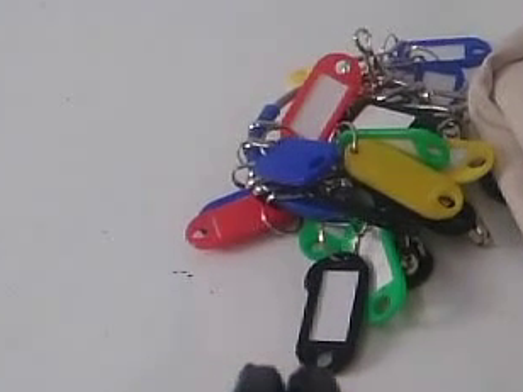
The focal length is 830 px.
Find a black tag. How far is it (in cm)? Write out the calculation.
Position in the image: (338, 280)
Opposite edges: (304, 308), (365, 316)
Span in the image = √((365 - 304)² + (316 - 308)²) = 62 px
Actual span ≈ 2.1 cm
Depth = focal length · actual span / span in the image = 830 · 2.1 / 62 = 28.1 cm
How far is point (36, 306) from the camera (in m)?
0.32
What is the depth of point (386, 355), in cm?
27.0
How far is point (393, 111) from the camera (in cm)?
32.4
